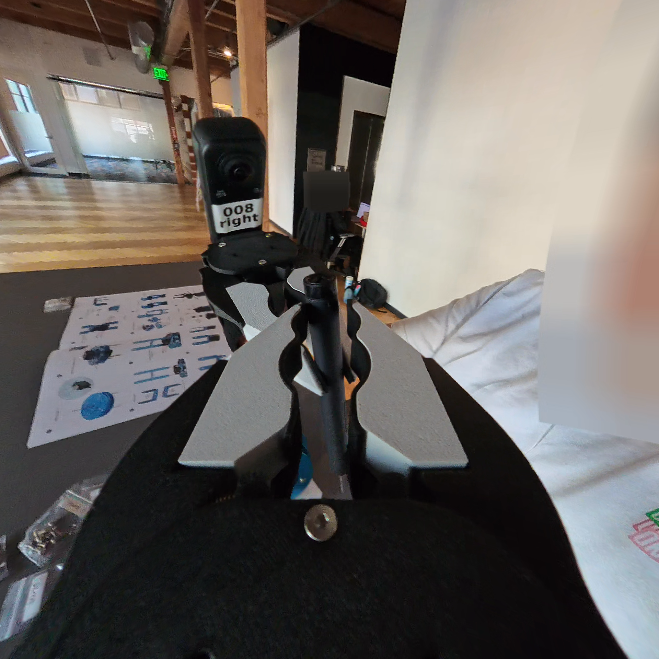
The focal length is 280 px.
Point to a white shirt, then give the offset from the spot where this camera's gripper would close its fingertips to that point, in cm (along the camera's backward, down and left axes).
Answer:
(499, 356), offset (-19.2, 4.8, -21.3)

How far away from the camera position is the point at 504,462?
63 millimetres

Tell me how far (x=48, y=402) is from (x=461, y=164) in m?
2.759

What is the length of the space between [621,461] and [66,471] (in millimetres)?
560

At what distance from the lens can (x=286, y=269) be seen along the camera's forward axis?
21.8 cm

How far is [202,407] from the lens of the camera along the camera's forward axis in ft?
0.254

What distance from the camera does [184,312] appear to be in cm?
62.3

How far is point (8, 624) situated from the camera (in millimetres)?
219

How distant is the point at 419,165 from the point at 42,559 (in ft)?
10.294

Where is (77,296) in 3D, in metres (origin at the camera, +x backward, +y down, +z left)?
(-0.629, -0.075, 0.573)

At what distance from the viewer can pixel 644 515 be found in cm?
21.3

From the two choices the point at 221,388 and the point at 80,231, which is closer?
the point at 221,388

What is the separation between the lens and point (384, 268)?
10.755ft

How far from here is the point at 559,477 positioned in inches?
10.13

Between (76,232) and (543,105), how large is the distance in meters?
5.747

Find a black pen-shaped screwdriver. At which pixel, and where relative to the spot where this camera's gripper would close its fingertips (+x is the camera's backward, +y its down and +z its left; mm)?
(326, 356), offset (4, 29, 1)

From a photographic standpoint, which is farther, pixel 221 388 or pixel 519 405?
pixel 519 405

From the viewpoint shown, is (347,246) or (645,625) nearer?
(645,625)

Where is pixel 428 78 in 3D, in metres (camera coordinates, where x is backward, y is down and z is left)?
(-2.369, -2.148, -0.848)
